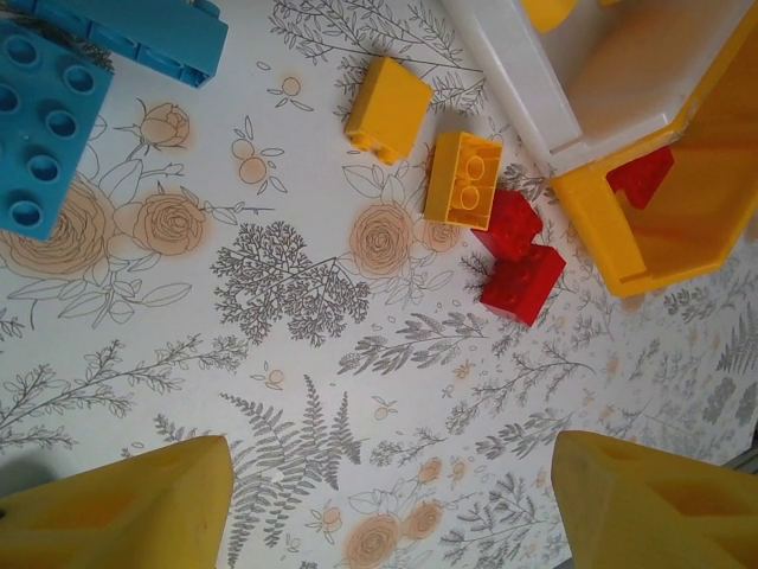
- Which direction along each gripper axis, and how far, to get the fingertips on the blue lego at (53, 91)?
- 0.111 meters left, then 0.063 meters up, then 0.093 meters forward
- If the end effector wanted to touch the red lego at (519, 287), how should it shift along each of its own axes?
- 0.081 meters right, then 0.052 meters down, then 0.183 meters forward
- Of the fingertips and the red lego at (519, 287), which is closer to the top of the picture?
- The red lego at (519, 287)
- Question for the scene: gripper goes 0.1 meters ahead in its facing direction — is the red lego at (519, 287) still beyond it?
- Yes
